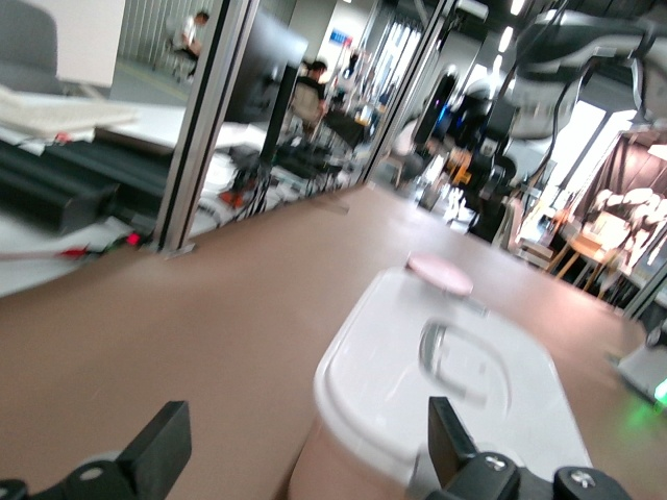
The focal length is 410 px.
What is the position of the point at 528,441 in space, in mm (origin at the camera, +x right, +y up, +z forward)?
(156, -152, 326)

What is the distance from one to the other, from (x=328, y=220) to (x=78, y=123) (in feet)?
2.239

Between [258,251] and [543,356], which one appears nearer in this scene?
[543,356]

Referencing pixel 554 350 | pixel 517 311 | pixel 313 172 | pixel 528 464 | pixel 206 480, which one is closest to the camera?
pixel 528 464

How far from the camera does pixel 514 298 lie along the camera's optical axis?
118.8 centimetres

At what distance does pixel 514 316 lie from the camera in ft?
3.440

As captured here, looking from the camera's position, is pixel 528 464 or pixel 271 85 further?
pixel 271 85

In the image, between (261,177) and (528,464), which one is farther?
(261,177)

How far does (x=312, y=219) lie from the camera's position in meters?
1.082

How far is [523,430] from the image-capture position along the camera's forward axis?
0.336 m

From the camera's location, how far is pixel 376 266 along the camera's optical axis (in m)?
0.970

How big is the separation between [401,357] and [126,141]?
0.787m

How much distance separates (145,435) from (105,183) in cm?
66.8

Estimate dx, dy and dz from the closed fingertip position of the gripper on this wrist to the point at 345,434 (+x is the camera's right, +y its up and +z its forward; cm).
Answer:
(1.6, -5.7, 10.1)

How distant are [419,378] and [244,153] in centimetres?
103.4

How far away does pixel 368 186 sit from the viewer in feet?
5.811

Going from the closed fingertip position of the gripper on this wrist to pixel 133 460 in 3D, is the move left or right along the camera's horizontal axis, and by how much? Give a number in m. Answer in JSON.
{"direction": "left", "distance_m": 0.047}

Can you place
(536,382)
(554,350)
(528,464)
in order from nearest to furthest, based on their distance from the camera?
(528,464)
(536,382)
(554,350)

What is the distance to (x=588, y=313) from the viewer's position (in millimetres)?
1382

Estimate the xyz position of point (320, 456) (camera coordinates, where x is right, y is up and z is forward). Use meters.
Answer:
(-0.012, -0.148, 0.293)

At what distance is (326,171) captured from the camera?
1502 mm

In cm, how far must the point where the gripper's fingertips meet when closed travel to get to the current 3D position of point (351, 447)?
11.6

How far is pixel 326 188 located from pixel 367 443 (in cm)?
119.9

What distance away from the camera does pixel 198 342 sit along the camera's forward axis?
0.500 meters

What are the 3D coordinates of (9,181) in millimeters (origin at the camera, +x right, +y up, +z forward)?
(-458, 102, 561)

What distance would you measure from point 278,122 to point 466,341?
3.407 ft

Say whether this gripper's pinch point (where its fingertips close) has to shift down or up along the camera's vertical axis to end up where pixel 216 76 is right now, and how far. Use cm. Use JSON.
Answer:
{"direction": "up", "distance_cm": 30.4}
